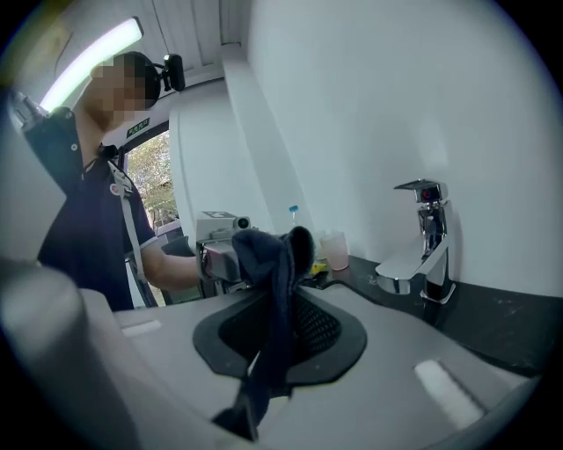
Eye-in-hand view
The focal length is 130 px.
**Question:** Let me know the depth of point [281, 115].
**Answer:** 573 mm

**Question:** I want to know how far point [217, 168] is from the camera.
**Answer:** 898 mm

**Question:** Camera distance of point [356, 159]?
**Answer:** 291 mm

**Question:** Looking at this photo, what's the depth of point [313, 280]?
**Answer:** 350 mm

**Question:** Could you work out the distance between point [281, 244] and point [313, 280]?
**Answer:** 305 mm

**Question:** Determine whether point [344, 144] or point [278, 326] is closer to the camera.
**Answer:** point [278, 326]

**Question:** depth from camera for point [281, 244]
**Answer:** 99 mm

